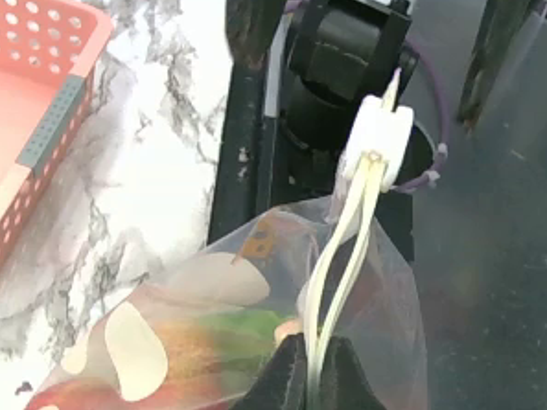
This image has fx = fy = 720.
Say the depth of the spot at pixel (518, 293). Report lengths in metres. 0.552
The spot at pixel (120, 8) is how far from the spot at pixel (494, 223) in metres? 0.367
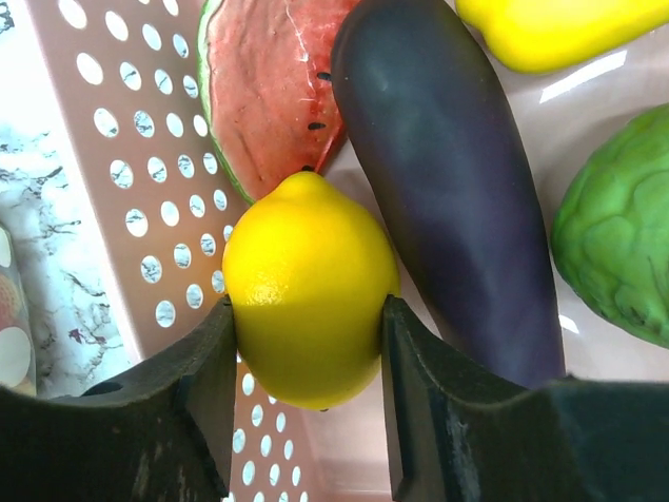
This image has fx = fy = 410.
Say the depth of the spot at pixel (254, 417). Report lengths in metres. 0.166
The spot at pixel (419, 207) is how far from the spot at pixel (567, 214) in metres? 0.044
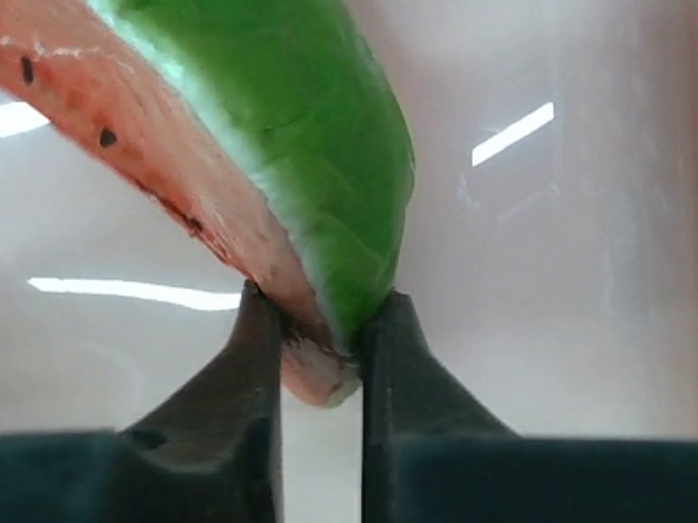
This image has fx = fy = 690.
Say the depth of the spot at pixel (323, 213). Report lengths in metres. 0.105
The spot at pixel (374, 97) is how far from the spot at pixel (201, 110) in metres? 0.030
